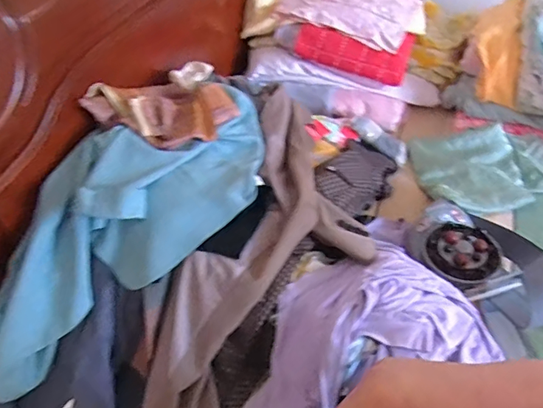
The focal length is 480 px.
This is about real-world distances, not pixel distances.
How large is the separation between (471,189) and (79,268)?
0.934 m

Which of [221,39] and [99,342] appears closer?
[99,342]

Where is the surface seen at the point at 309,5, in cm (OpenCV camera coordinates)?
(10.9, -56.0, 135.1)

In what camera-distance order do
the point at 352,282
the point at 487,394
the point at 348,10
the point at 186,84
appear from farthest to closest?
the point at 348,10 > the point at 186,84 > the point at 352,282 > the point at 487,394

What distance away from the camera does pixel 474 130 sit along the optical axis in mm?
1250

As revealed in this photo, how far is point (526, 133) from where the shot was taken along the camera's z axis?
1.264 metres

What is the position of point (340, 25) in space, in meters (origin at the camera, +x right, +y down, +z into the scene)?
(0.195, -0.500, 1.339)

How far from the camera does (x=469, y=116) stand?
52.23 inches

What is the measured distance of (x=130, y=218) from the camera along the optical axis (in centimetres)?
89.5

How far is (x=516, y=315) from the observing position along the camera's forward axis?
947 millimetres

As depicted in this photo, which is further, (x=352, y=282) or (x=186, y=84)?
(x=186, y=84)

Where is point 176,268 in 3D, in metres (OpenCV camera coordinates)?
(-0.178, 0.121, 0.905)

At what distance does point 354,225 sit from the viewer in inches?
39.70

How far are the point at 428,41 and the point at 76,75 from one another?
1.003 metres

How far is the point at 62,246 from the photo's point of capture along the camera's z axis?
0.918 meters

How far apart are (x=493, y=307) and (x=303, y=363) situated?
41.8 cm

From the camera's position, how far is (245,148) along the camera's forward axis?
3.384 ft

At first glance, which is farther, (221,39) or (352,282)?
(221,39)

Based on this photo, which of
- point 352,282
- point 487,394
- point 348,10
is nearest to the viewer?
point 487,394

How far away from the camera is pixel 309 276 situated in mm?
908

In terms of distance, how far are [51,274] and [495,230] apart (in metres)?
0.936

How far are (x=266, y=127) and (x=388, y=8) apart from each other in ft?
1.866

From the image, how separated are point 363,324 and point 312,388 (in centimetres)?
15.1
